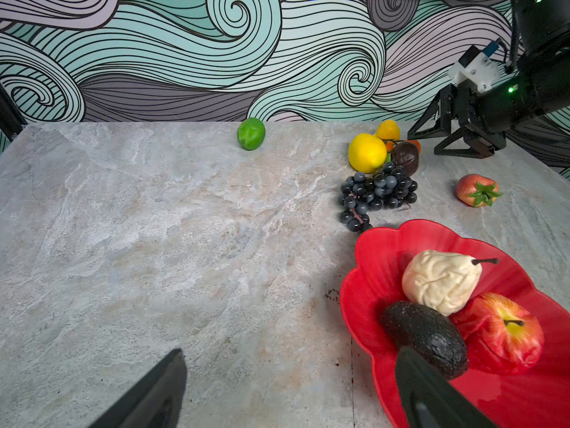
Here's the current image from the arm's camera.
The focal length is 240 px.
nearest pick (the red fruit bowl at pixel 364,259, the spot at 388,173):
The red fruit bowl at pixel 364,259.
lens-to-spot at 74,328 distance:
0.251 m.
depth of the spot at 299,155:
0.486 m.
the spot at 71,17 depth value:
0.415 m.
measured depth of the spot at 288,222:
0.367 m.
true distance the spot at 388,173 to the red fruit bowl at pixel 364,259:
0.185 m.
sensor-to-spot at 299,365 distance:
0.243 m.
